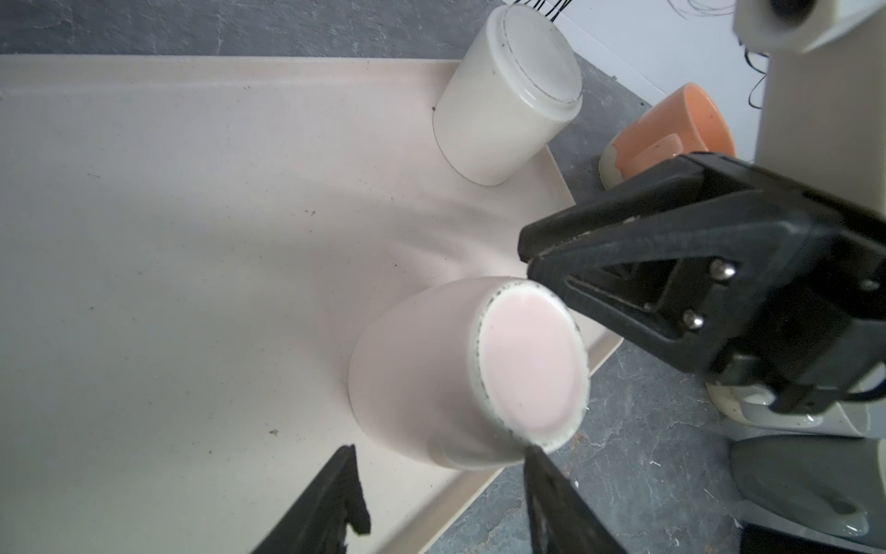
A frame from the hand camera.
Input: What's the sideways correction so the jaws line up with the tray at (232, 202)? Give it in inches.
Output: 4.3 in left.
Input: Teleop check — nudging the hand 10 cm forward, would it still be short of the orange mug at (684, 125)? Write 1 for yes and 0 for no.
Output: 1
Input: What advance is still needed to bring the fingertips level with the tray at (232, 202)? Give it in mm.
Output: 108 mm.
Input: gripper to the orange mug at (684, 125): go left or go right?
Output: Right.
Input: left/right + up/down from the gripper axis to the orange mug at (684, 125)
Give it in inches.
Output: 8.7 in right, then 3.2 in up.
